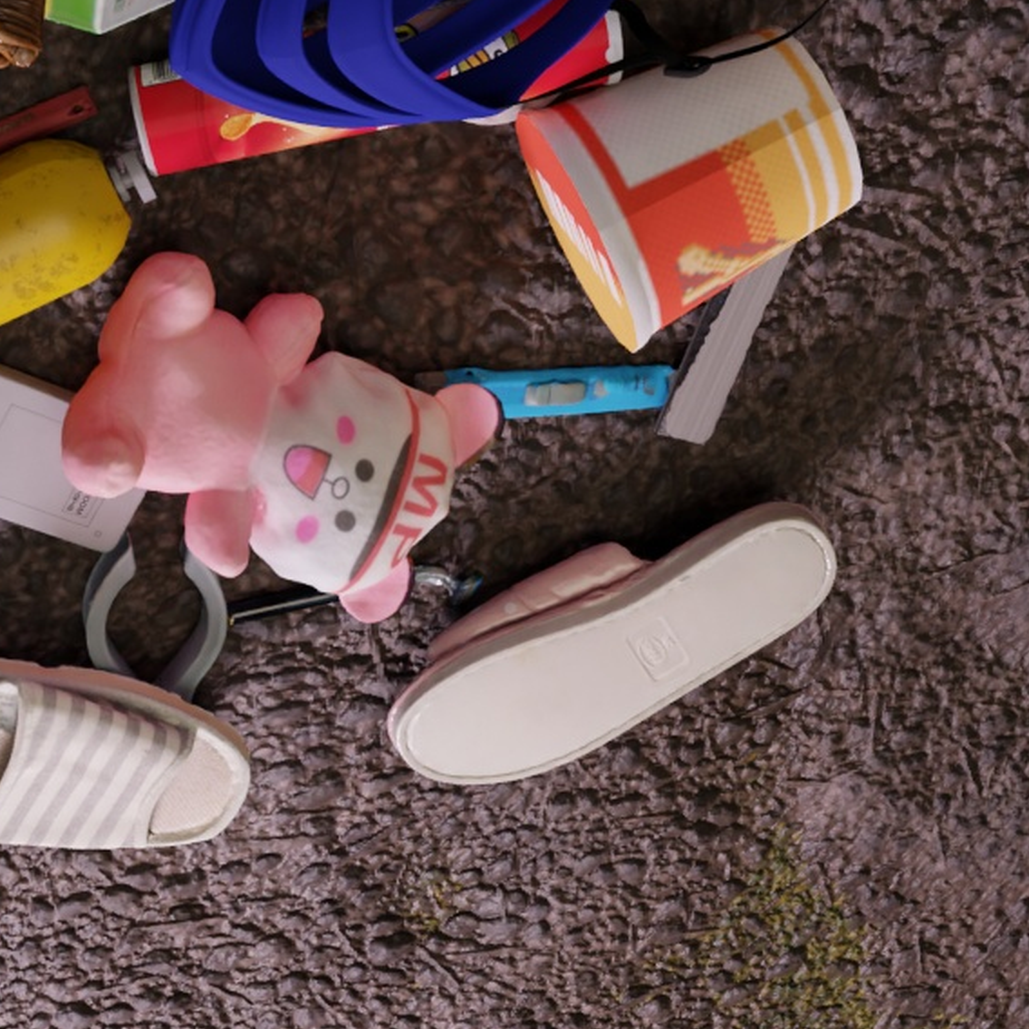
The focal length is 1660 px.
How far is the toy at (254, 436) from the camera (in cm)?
82.6
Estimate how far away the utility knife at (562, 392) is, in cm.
89.5
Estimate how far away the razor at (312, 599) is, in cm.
92.5
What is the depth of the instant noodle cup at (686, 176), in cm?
78.0
